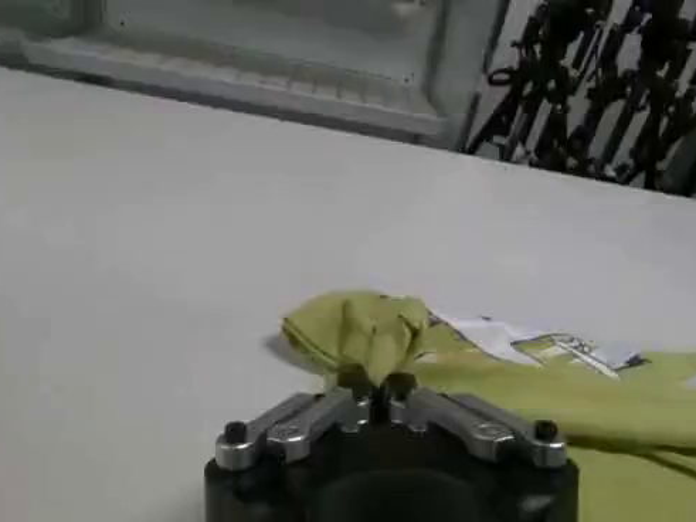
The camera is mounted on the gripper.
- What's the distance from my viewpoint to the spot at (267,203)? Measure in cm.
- I'd estimate 38.9 cm.
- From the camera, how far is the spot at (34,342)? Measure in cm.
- Roughly 21.7 cm.
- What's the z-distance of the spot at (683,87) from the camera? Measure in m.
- It's about 1.368 m away.
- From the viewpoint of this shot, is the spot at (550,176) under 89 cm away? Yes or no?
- Yes.
